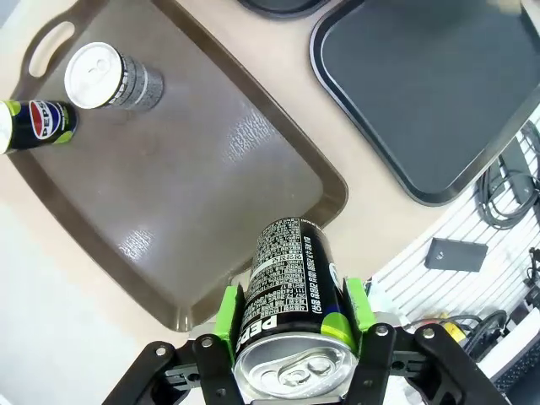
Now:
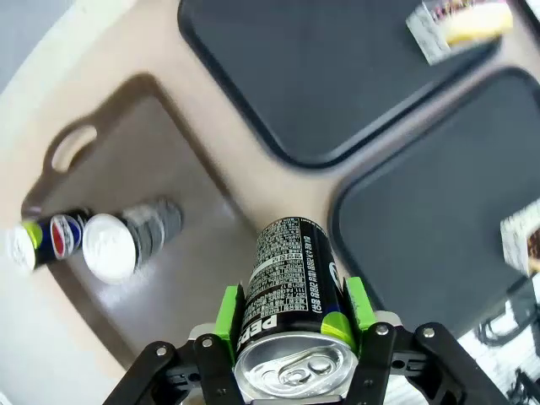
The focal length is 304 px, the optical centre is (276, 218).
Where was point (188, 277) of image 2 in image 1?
[174, 145]
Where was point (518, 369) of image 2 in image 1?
[531, 249]
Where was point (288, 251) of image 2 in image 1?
moved
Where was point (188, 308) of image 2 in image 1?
[178, 183]
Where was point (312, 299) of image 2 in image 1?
on the gripper
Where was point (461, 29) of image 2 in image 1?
out of view
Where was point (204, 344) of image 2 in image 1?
on the gripper
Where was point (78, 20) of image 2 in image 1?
out of view
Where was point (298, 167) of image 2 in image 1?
[273, 15]
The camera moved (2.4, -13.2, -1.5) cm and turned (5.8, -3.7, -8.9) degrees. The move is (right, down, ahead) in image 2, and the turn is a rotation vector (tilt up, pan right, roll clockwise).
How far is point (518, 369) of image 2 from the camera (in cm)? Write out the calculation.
Match in image 1: (531, 249)
Lens distortion: too large to triangulate
Depth ≈ 45.6 cm
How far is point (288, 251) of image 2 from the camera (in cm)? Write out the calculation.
Match in image 1: it moved, so can't triangulate
Depth ≈ 13.6 cm
